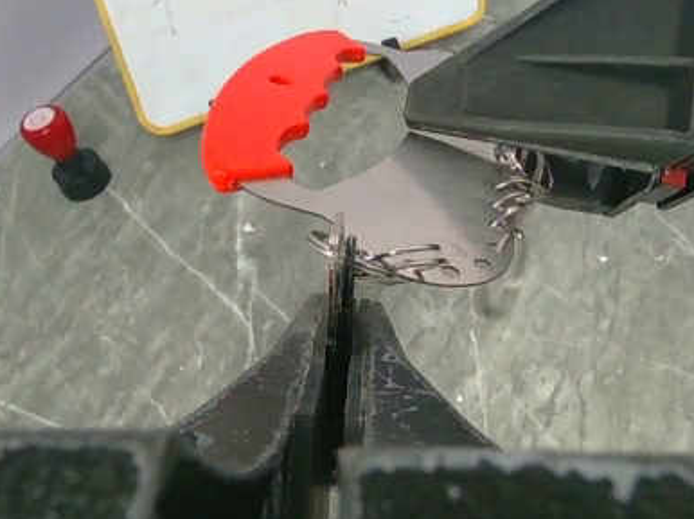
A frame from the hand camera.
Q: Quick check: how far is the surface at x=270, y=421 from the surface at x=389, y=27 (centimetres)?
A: Straight line: 53.0 cm.
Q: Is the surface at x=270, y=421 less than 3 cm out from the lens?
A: no
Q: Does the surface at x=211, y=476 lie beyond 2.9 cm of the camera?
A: yes
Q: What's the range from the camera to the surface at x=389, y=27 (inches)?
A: 22.4 in from the camera.
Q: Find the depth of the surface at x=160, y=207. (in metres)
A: 0.553 m or so.
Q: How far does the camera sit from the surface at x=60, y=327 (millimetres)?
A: I'd say 506 mm.
